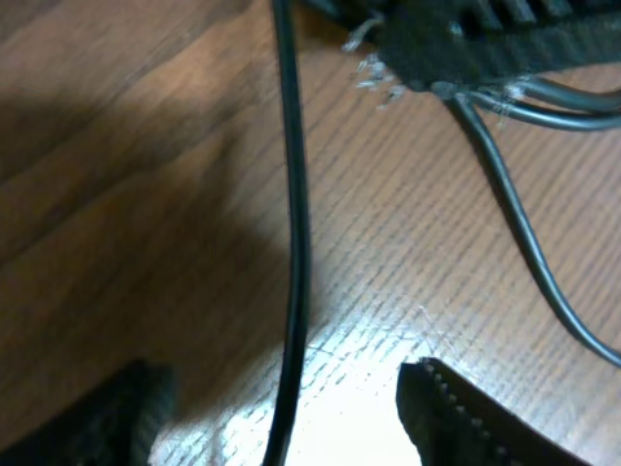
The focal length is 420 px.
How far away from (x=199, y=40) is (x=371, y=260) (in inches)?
3.01

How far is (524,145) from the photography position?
0.143m

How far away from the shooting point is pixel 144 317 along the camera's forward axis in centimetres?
10.4

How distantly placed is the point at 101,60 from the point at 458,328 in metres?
0.127

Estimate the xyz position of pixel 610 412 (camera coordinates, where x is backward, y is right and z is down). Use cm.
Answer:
(-15.9, 10.9, 6.6)

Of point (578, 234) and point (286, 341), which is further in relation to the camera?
point (578, 234)

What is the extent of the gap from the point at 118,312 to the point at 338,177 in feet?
0.226

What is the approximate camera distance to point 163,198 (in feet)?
0.345

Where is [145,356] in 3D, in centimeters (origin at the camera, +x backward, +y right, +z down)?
(-10.5, -4.2, 3.2)

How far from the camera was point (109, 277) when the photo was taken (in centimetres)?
10.1

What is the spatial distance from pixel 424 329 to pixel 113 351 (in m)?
0.090

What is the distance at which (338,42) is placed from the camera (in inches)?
4.73

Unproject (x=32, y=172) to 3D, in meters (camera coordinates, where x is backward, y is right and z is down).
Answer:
(-0.095, -0.066, -0.014)

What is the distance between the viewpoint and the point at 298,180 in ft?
0.382

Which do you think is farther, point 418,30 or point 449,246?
point 449,246

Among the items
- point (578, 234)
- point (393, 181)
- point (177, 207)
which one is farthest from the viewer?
point (578, 234)

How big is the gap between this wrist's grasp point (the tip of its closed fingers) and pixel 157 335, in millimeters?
35

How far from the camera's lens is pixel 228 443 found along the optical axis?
0.112 metres

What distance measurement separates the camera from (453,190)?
134 millimetres

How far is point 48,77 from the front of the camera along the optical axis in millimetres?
96

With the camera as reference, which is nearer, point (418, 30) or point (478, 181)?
point (418, 30)

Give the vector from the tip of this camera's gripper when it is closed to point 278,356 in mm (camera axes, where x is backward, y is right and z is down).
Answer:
(-21, -2, 0)

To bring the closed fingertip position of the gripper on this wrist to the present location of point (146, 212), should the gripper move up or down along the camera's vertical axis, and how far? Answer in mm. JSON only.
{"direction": "up", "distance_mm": 39}

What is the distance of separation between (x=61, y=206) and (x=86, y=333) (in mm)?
32

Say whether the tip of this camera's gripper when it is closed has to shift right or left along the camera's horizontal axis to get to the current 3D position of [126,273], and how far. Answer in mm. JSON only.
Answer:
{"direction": "left", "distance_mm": 40}

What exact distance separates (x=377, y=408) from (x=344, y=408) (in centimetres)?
1.1

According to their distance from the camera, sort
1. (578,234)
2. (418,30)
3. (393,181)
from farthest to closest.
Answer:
1. (578,234)
2. (393,181)
3. (418,30)
